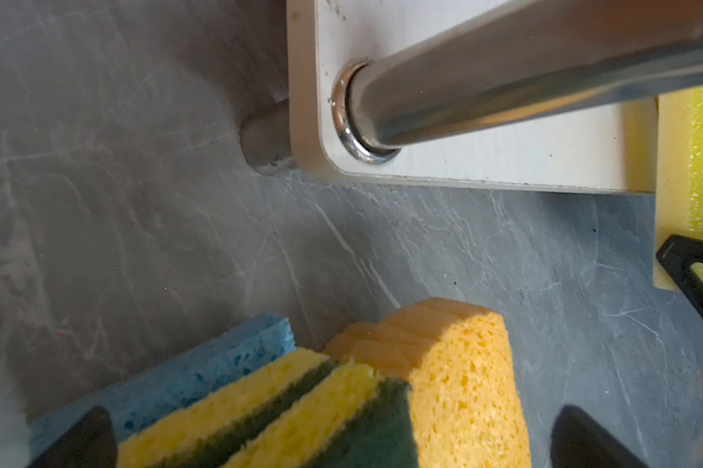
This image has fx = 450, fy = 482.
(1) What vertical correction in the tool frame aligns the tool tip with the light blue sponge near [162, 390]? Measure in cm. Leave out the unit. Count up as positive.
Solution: -2.3
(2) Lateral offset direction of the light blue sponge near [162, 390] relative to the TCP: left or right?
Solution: left
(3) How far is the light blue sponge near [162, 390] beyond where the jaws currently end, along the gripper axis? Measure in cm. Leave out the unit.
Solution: 3.0
